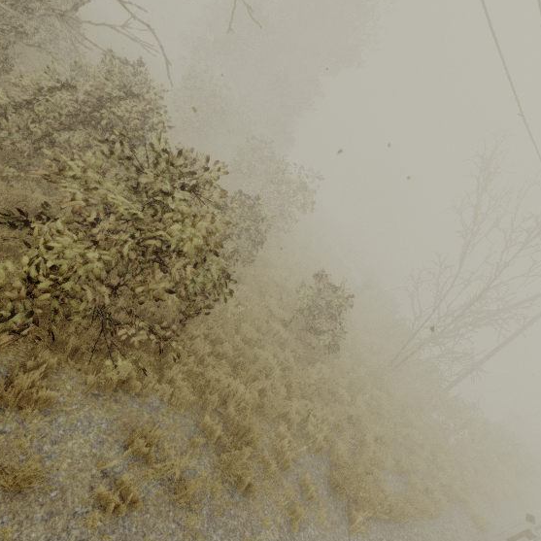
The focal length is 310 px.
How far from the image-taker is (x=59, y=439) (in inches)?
150

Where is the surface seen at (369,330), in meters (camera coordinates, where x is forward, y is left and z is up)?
(16.16, -5.27, -3.17)

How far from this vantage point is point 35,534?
3.11 m

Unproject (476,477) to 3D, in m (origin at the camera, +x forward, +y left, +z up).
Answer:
(13.22, -9.01, -9.01)

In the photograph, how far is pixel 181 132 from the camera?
1975cm

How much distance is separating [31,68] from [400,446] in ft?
56.9

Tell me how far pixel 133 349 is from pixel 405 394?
41.2 ft

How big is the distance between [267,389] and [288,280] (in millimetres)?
7646

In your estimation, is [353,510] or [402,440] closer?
[353,510]

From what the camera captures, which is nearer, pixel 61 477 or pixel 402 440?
pixel 61 477

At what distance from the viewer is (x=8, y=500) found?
10.4 ft

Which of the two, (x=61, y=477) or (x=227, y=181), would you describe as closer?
(x=61, y=477)

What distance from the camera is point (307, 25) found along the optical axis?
24713 millimetres

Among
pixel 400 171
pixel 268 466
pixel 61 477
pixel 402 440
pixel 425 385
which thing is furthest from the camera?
pixel 400 171

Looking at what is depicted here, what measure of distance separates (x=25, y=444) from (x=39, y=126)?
5655mm

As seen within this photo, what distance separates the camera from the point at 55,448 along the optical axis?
3.72m

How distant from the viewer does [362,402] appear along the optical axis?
948cm

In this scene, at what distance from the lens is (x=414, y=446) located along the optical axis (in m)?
11.3

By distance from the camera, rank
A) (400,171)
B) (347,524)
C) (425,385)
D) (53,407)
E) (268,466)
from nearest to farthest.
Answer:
(53,407)
(268,466)
(347,524)
(425,385)
(400,171)

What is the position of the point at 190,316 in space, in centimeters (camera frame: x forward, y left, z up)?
(586, 146, -85)
